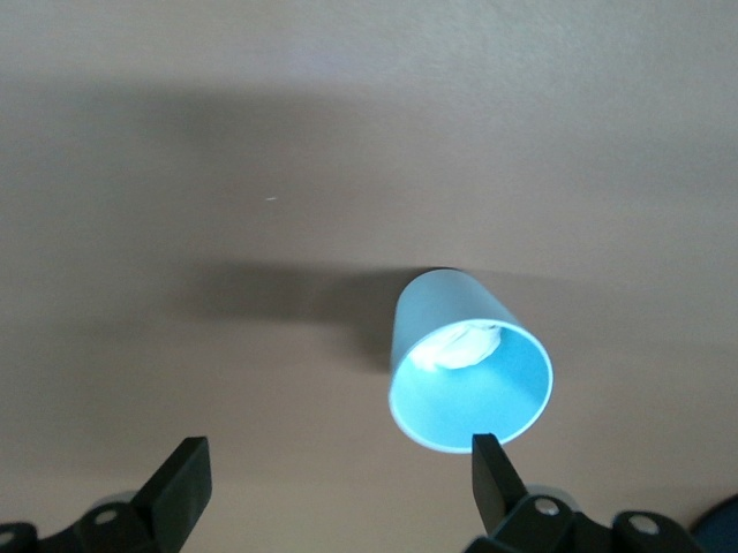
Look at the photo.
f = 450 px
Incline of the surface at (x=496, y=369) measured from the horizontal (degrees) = 79
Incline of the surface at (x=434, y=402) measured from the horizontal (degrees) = 83
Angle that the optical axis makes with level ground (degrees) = 65
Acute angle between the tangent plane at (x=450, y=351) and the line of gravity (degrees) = 80
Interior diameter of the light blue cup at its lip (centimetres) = 7.1
